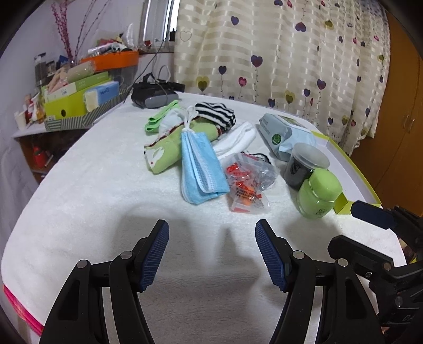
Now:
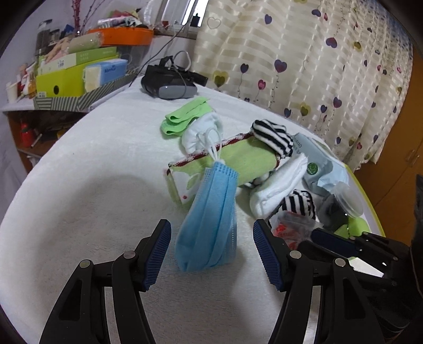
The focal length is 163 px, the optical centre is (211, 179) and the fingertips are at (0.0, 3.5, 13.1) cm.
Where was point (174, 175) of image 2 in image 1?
[146, 152]
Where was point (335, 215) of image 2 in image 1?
[298, 173]
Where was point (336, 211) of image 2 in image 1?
[298, 168]
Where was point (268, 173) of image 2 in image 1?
[215, 140]
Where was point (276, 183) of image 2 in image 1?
[218, 145]
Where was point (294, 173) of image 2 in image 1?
[237, 137]
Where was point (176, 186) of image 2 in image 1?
[147, 158]
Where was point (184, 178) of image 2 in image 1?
[152, 151]
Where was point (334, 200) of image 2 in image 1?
[294, 159]
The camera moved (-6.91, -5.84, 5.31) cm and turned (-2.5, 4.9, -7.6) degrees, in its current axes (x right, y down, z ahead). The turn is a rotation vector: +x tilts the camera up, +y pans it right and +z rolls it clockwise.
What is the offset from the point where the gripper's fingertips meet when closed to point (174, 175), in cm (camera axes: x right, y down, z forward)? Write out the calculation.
Match in image 1: (146, 152)
Lens distortion: too large to triangulate
Depth ≈ 15.9 cm
Right of the camera = (x − centre x) × depth / focal length = (174 − 211) × 15.9 / 163 = -3.6 cm
Down from the camera = (y − centre y) × depth / focal length = (175 − 179) × 15.9 / 163 = -0.4 cm
From the fingertips = (right, down, depth) − fingertips = (-3.6, -0.4, 15.9) − (0.0, 3.5, 13.1) = (-3.6, -3.9, 2.8) cm
Between the fingers? no
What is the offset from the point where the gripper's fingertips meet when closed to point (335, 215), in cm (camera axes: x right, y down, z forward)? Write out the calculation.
Match in image 1: (298, 173)
Lens distortion: too large to triangulate
Depth ≈ 18.7 cm
Right of the camera ≈ 18.5 cm
Down from the camera ≈ 5.3 cm
From the fingertips = (right, down, depth) − fingertips = (18.5, 5.3, 18.7) − (0.0, 3.5, 13.1) = (18.5, 1.8, 5.6) cm
Between the fingers? no
